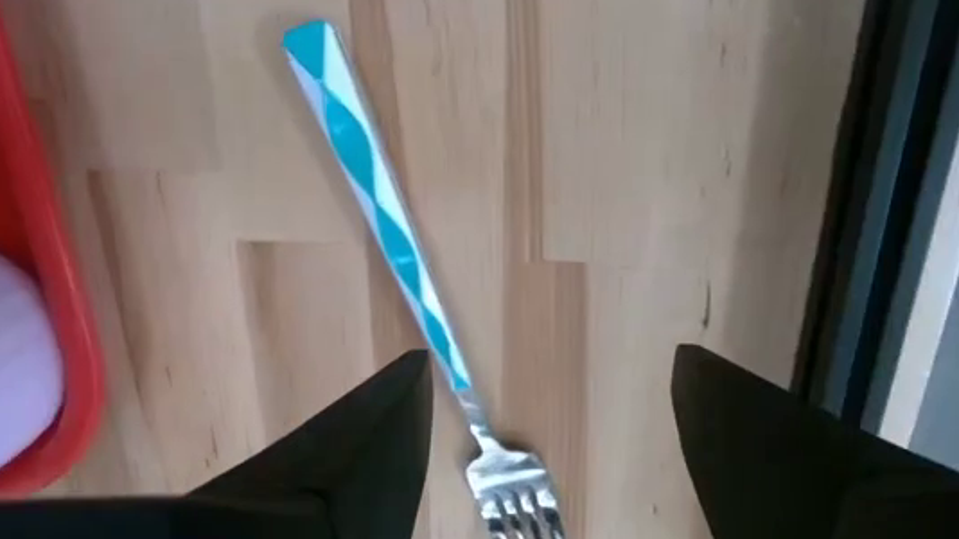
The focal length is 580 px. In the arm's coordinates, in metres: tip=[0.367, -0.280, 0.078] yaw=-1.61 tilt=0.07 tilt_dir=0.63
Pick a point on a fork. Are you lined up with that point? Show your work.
Fork: at (410, 288)
Where the gripper would land: (535, 254)
Gap right in the picture ≈ -0.040 m
Gap up in the picture ≈ -0.010 m
Picture right, in the arm's axes = (cos(yaw), sin(yaw)) = (cos(-1.61), sin(-1.61)) = (-0.039, -0.999)
Picture up, in the arm's axes = (-sin(yaw), cos(yaw)) = (0.999, -0.039)
Move = gap right × picture right + gap up × picture up = -0.040 × (-0.039, -0.999) + (-0.010) × (0.999, -0.039) = (-0.008, 0.040) m
New position = tip + move = (0.367, -0.280) + (-0.008, 0.040) = (0.359, -0.240) m
Length of the move = √((-0.008)² + 0.040²) = 0.041 m
Lined up (within 0.02 m)? 0.041 ≥ 0.02, so no
